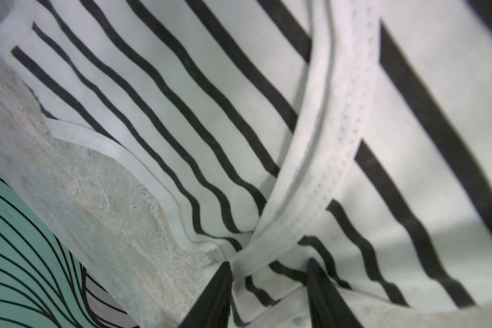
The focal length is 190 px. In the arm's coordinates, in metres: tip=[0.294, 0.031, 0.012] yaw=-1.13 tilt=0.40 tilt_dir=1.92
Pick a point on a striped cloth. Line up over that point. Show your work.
Striped cloth: pixel (193, 65)
Going straight down, the gripper lands at: (272, 260)
Offset right in the picture ≈ -0.039 m
Offset up in the picture ≈ 0.085 m
Picture right, in the arm's axes = (cos(yaw), sin(yaw)) = (cos(-1.13), sin(-1.13)) = (0.427, -0.904)
Picture up, in the arm's axes = (-sin(yaw), cos(yaw)) = (0.904, 0.427)
Move = offset right * picture right + offset up * picture up = -0.039 * (0.427, -0.904) + 0.085 * (0.904, 0.427) = (0.060, 0.072) m
Goal = tip + move = (0.294, 0.031) + (0.060, 0.072) = (0.354, 0.103) m
Distance to move = sqrt(0.060^2 + 0.072^2) = 0.094 m
Lined up before moving (within 0.02 m)? 0.094 >= 0.02, so no
